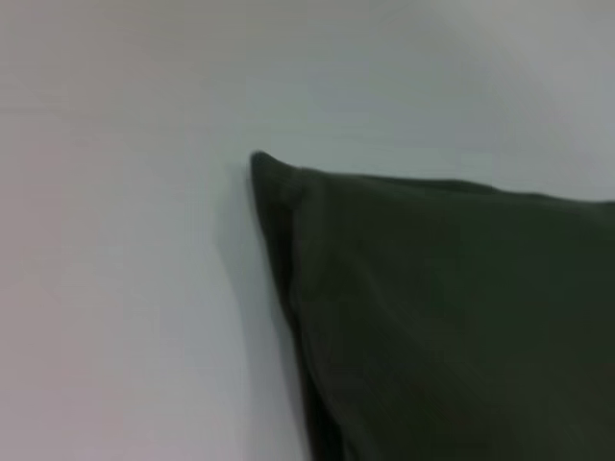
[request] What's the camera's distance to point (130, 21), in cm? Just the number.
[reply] 44.3
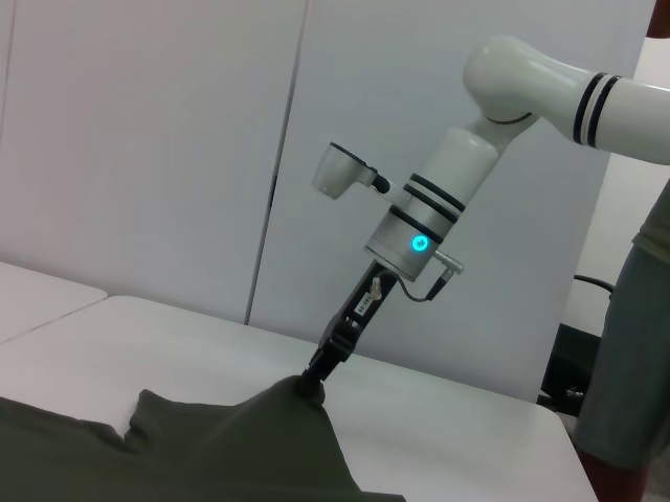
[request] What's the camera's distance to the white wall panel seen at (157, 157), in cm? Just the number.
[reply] 83.2
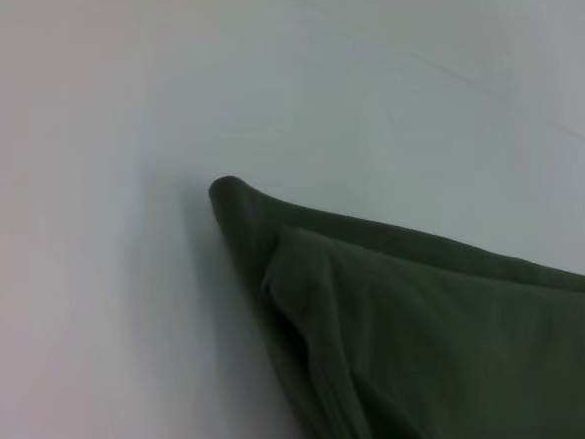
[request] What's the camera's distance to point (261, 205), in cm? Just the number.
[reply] 24.5
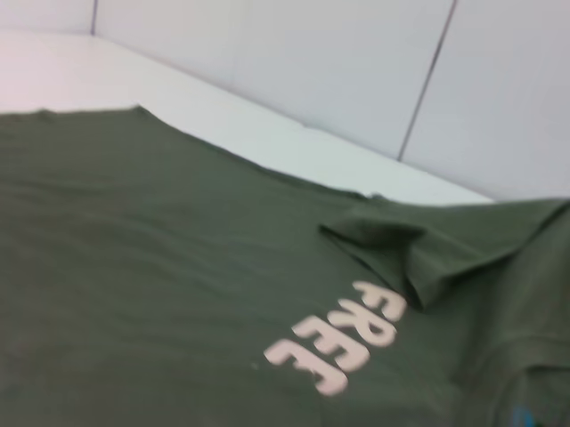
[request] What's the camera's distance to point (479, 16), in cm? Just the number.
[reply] 84.9
